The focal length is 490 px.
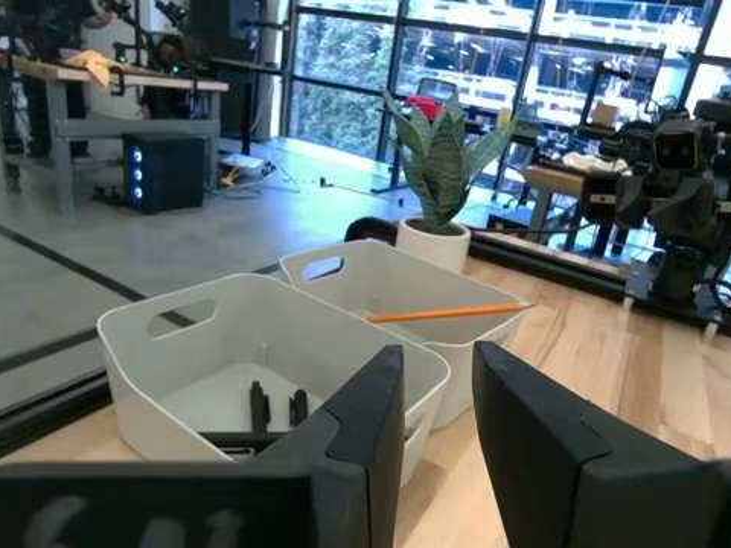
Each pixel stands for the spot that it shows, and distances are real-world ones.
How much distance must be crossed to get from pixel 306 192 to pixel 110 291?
2576mm

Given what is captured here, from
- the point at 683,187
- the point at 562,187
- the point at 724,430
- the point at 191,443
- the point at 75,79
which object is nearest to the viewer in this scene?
the point at 191,443

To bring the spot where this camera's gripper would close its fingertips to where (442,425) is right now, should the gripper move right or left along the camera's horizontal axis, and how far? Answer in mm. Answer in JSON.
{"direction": "right", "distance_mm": 45}

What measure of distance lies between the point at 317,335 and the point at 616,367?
334 millimetres

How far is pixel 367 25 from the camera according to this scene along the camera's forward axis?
4760mm

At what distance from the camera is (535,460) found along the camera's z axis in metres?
0.069

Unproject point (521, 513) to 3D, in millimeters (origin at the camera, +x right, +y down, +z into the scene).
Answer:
(25, 38, 76)

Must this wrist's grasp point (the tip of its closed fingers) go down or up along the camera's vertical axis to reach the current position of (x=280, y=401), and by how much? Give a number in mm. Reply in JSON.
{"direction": "down", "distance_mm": 78}

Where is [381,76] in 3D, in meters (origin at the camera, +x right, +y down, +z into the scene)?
(0.160, -1.927, 4.839)

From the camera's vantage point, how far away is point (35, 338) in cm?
192.7

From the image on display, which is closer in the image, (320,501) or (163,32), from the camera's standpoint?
(320,501)

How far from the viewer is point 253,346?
1.378 feet

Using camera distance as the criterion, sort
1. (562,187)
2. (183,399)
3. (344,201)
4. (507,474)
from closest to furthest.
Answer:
(507,474) → (183,399) → (562,187) → (344,201)

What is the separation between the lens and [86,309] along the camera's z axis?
7.175 feet

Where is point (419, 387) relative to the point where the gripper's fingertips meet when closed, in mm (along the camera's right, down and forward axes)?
(22, 59, 233)

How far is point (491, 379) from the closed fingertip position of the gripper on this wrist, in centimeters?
2.1

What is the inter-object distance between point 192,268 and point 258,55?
2.825 metres

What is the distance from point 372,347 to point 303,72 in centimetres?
532.5

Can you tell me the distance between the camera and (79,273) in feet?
8.177

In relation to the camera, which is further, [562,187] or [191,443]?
[562,187]

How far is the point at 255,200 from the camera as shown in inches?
166.35

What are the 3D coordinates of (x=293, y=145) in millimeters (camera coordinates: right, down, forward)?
(-788, -1410, 5479)

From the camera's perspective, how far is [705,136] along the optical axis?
495 millimetres

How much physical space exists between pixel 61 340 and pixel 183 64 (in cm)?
259.7

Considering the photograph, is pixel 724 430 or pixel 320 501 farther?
pixel 724 430

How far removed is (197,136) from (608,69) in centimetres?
313.5

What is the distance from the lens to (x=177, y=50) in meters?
3.695
